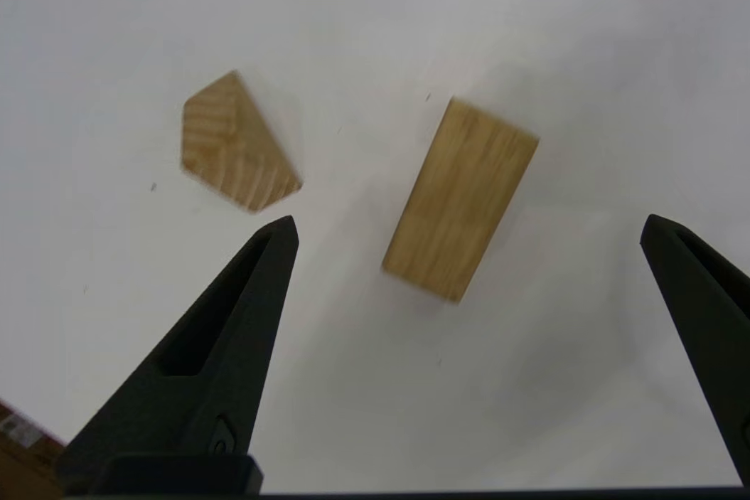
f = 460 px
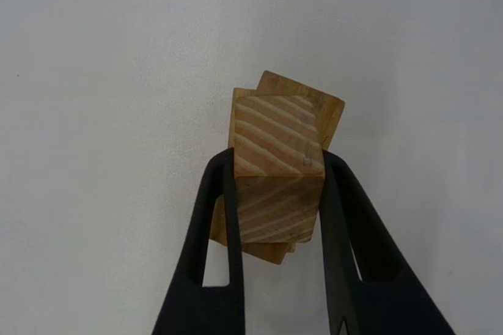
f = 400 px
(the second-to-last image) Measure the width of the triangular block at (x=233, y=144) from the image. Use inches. That'd be about 1.2 inches.
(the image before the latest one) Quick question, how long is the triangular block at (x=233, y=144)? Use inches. It's about 1.8 inches long.
